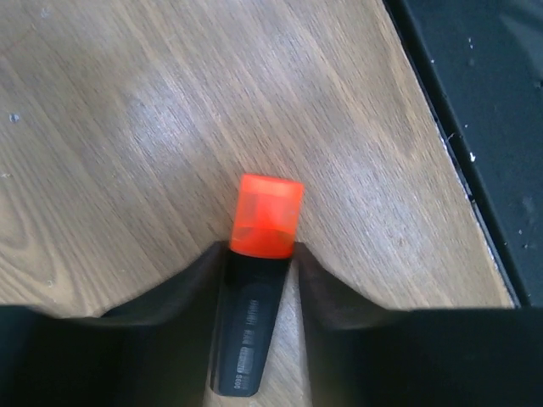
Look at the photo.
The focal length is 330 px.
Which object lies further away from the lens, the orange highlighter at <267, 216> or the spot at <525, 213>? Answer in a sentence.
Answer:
The spot at <525, 213> is more distant.
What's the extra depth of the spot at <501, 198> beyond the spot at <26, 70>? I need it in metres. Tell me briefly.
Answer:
Something like 0.030 meters.
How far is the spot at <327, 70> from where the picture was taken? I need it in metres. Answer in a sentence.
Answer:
The depth is 0.142 meters.
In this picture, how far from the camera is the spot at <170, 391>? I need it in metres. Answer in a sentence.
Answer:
That's 0.073 meters.
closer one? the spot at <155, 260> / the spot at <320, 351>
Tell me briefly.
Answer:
Looks like the spot at <320, 351>.
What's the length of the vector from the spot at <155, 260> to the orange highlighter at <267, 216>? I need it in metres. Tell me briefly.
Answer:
Estimated: 0.058 meters.
